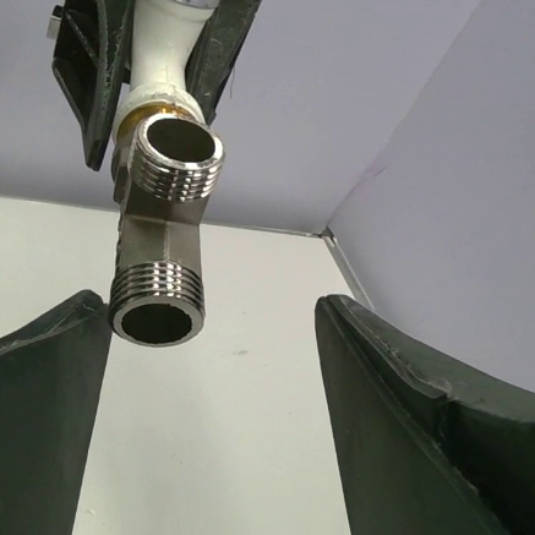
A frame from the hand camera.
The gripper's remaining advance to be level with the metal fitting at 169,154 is 0.9 cm.
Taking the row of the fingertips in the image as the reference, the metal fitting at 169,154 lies above it.
